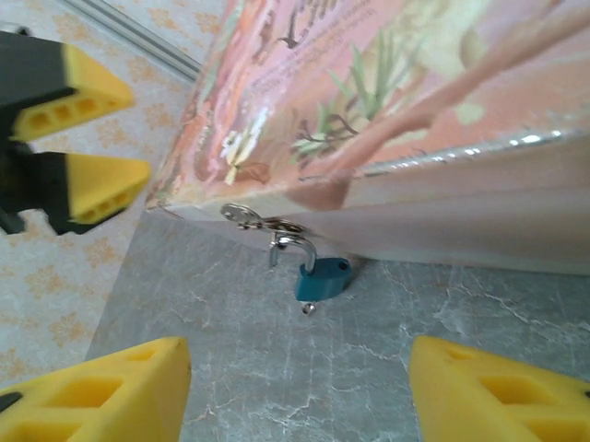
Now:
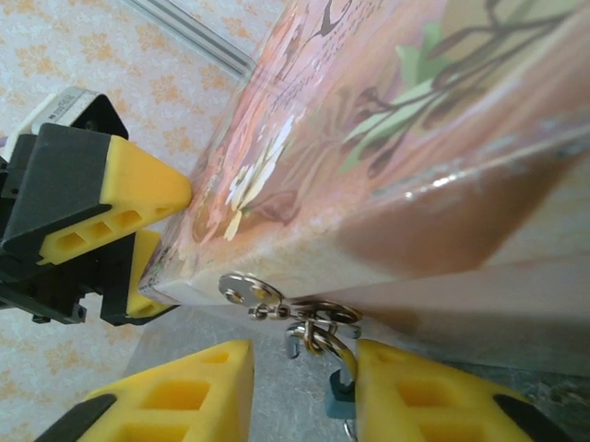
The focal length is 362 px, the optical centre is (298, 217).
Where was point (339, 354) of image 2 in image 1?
on the gripper
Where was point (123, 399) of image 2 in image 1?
on the gripper
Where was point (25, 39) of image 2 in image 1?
out of view
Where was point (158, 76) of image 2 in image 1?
hidden
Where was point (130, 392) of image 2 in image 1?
on the gripper
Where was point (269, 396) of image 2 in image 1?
[256, 302]
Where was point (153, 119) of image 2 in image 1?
hidden
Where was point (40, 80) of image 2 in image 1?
out of view
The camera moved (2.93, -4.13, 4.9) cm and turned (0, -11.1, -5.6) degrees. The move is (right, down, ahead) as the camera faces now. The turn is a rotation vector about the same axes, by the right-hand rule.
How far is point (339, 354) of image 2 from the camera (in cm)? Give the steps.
Match in image 1: it moves with the camera, so can't triangulate
Estimated depth ≈ 8.6 cm
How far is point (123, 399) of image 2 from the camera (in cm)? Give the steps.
Match in image 1: it moves with the camera, so can't triangulate
Estimated depth ≈ 6.3 cm
